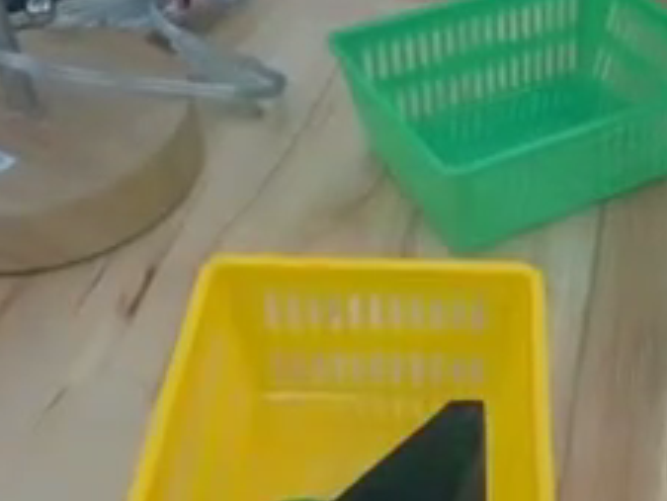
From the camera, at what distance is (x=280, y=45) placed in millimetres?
533

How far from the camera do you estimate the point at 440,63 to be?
449 millimetres

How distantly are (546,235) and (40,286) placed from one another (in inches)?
8.23

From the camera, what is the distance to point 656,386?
13.57 inches

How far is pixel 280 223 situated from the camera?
1.403 feet

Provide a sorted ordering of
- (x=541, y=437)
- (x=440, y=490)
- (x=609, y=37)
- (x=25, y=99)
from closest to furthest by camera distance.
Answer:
1. (x=440, y=490)
2. (x=541, y=437)
3. (x=25, y=99)
4. (x=609, y=37)

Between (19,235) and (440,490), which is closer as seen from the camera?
(440,490)

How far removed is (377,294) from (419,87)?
157mm

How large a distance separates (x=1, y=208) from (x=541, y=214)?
214 millimetres

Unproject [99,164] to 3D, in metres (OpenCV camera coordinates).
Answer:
(-0.093, -0.035, 0.415)

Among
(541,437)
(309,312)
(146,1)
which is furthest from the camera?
(146,1)

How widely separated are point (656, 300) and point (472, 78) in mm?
147

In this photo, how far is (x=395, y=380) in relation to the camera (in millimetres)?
344

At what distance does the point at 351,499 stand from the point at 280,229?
1.147ft

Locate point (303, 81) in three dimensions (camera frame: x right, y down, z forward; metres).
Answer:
(-0.013, -0.087, 0.508)

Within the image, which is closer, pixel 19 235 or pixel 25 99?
pixel 19 235

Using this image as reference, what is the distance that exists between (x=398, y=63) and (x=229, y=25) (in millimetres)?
145

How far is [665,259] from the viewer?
392mm

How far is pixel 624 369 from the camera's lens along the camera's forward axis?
0.352 m

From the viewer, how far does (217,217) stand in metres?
0.434

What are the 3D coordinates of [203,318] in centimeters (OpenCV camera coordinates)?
(-3.9, 2.2, 31.5)

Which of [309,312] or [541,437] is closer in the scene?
[541,437]

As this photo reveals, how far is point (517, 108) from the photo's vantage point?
0.473 m
